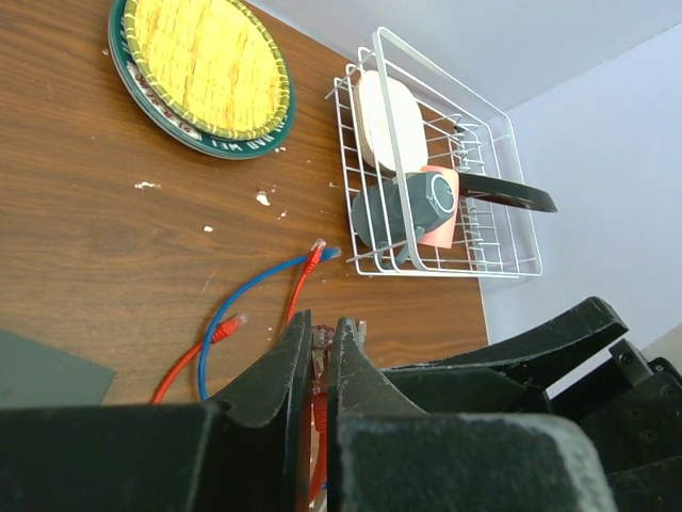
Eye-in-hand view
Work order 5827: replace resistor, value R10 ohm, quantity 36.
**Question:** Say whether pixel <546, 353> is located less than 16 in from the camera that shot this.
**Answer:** yep

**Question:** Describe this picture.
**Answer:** A gripper holds red cable over a wooden table with red and blue cables, a yellow woven disc on a green-rimmed plate, and a white wire rack holding a mug and other dishes.

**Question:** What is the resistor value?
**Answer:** R10 ohm (0.10 ohm)

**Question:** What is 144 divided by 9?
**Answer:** 144 divided by 9 is 16.

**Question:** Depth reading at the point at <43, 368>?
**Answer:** about 11.0 in

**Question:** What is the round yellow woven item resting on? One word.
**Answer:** Plate

